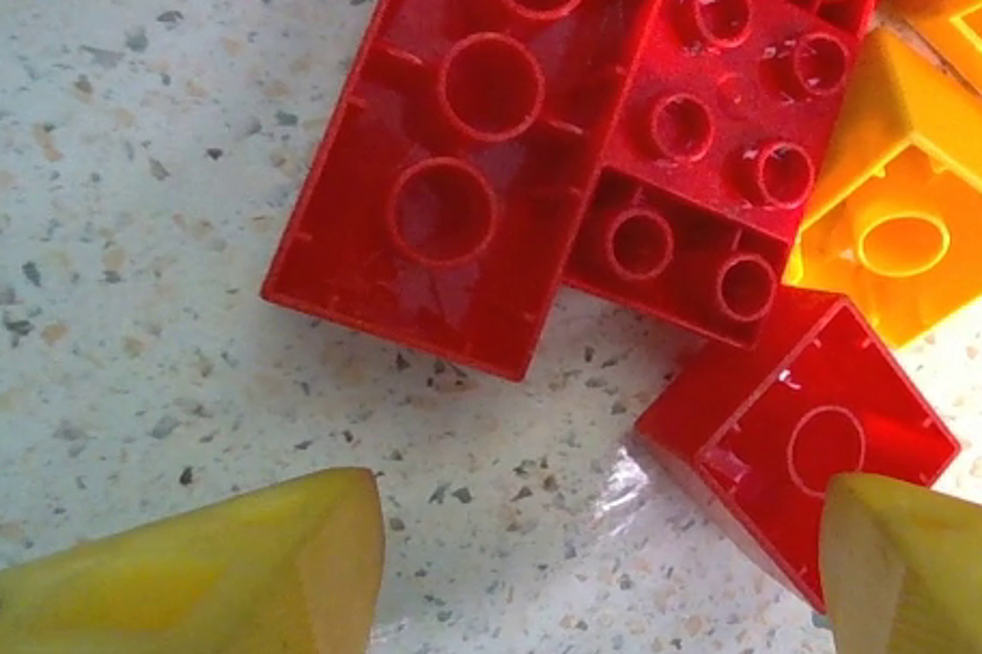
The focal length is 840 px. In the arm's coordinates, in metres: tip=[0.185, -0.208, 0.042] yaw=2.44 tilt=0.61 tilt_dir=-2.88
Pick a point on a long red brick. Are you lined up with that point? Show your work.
Long red brick: at (479, 93)
Spot straight below the gripper: (520, 446)
Error right in the image ≈ -0.011 m
Error up in the image ≈ 0.048 m
Image right, in the arm's axes = (cos(yaw), sin(yaw)) = (cos(2.44), sin(2.44)) = (-0.764, 0.645)
Image up, in the arm's axes = (-sin(yaw), cos(yaw)) = (-0.645, -0.764)
Move = error right × image right + error up × image up = -0.011 × (-0.764, 0.645) + 0.048 × (-0.645, -0.764) = (-0.023, -0.044) m
New position = tip + move = (0.185, -0.208) + (-0.023, -0.044) = (0.162, -0.252) m
Distance to move = √((-0.023)² + (-0.044)²) = 0.050 m
Lined up (within 0.02 m)? 0.050 ≥ 0.02, so no
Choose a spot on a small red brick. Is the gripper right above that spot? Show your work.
Small red brick: at (800, 435)
Spot straight below the gripper: (520, 446)
Error right in the image ≈ 0.032 m
Error up in the image ≈ 0.004 m
Image right, in the arm's axes = (cos(yaw), sin(yaw)) = (cos(2.44), sin(2.44)) = (-0.764, 0.645)
Image up, in the arm's axes = (-sin(yaw), cos(yaw)) = (-0.645, -0.764)
Move = error right × image right + error up × image up = 0.032 × (-0.764, 0.645) + 0.004 × (-0.645, -0.764) = (-0.027, 0.018) m
New position = tip + move = (0.185, -0.208) + (-0.027, 0.018) = (0.158, -0.190) m
Distance to move = √((-0.027)² + 0.018²) = 0.032 m
Lined up (within 0.02 m)? 0.032 ≥ 0.02, so no
